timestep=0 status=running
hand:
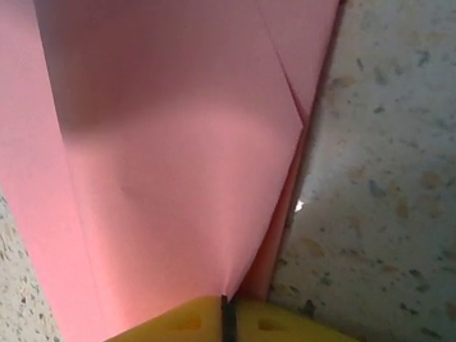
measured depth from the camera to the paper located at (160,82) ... 3.2 inches
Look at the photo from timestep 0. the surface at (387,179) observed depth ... 2.7 inches
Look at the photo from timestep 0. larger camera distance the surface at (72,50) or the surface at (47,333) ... the surface at (47,333)
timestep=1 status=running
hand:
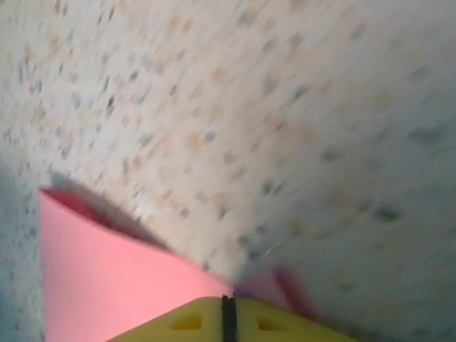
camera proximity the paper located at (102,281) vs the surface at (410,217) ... the surface at (410,217)
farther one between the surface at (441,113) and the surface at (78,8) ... the surface at (78,8)
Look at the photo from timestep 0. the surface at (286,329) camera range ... 3.1 inches
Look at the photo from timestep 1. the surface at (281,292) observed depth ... 3.5 inches
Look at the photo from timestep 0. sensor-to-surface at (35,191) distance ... 5.1 inches
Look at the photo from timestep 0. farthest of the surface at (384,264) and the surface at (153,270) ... the surface at (153,270)
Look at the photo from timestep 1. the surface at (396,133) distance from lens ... 2.7 inches
